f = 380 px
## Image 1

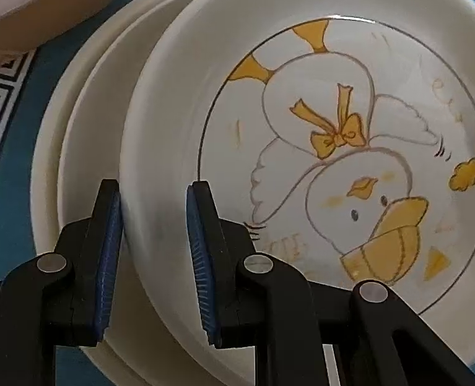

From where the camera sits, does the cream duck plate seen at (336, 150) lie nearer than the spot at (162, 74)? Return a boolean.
False
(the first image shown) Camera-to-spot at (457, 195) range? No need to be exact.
17 cm.
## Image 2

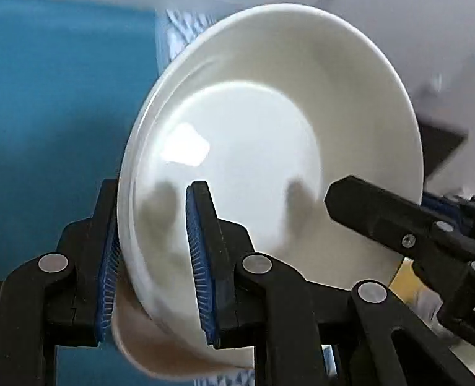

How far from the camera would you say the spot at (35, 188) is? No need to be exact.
26 cm.
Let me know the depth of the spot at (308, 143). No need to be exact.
17 cm.
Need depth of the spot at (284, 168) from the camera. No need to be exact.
17 cm.
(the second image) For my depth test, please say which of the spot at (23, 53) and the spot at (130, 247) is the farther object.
The spot at (23, 53).
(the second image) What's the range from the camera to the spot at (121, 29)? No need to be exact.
33 cm.
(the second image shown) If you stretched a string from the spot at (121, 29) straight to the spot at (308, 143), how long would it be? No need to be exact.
26 cm.
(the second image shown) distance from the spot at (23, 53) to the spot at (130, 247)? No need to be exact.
27 cm.
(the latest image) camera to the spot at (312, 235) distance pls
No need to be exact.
17 cm.
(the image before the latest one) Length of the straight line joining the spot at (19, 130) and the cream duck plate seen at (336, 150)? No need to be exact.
16 cm.
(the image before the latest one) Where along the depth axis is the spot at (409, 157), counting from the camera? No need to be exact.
17 cm.
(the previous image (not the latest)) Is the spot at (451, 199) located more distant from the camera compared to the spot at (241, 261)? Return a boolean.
True
